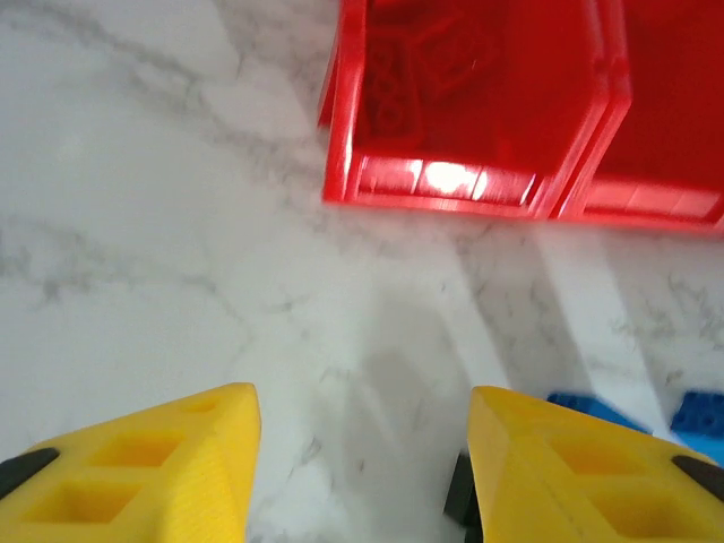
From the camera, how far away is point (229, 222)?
0.224 meters

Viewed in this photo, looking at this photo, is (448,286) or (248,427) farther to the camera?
(448,286)

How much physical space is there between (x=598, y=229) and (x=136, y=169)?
0.882 feet

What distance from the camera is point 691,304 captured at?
11.14 inches

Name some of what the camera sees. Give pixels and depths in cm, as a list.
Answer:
- containers (446, 178): 21.1 cm
- bare marble table (170, 226): 21.7 cm

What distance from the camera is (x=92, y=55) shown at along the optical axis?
0.223 metres

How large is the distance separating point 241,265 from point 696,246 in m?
0.293

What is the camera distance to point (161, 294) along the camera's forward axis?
21.1 centimetres

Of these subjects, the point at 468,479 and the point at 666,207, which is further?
the point at 666,207

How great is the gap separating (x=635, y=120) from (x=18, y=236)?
1.196 ft

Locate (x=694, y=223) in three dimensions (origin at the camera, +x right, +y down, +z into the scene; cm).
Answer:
(19.3, -2.7, 25.3)

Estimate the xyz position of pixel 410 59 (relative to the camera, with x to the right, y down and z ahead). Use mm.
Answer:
(27, -112, 236)

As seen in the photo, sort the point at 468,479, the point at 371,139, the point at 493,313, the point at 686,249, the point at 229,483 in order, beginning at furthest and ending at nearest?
the point at 686,249
the point at 493,313
the point at 371,139
the point at 468,479
the point at 229,483

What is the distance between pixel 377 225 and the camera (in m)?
0.242

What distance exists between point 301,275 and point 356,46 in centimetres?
11.0

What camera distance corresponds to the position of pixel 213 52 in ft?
0.782

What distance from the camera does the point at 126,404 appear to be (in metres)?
0.199

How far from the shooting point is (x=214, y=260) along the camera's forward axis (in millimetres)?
219
